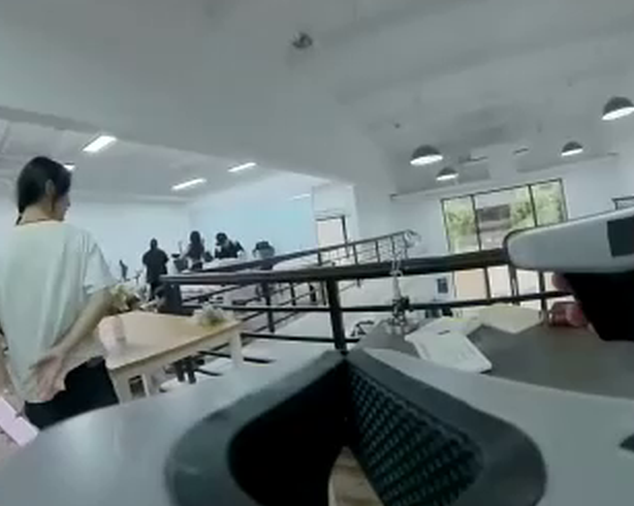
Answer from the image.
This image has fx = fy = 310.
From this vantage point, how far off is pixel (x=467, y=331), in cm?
It's about 113.6 cm away.
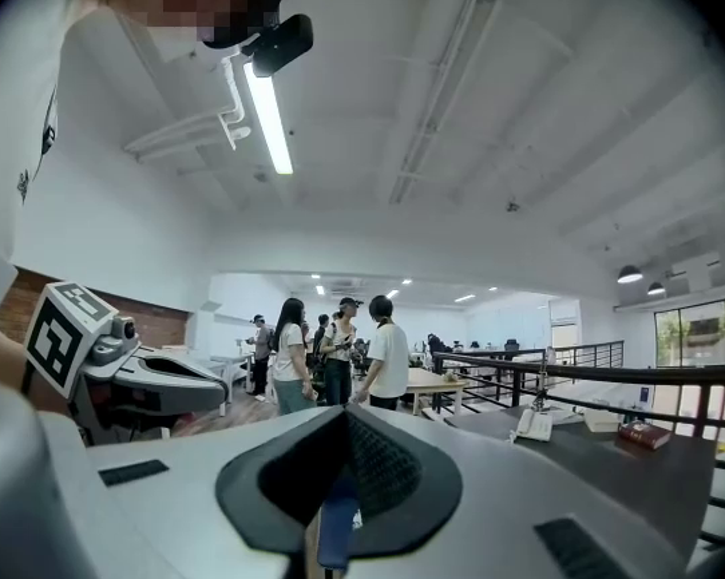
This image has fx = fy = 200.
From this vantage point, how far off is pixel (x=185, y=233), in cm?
It's about 222.7 cm away.
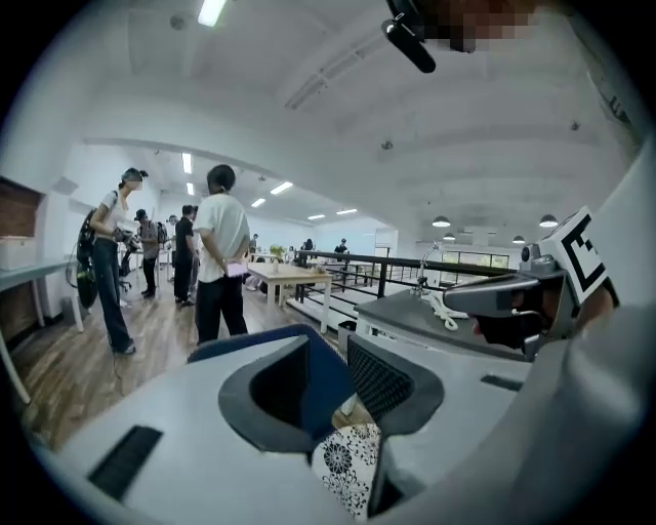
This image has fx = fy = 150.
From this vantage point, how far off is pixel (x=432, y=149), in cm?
It's about 274.2 cm away.
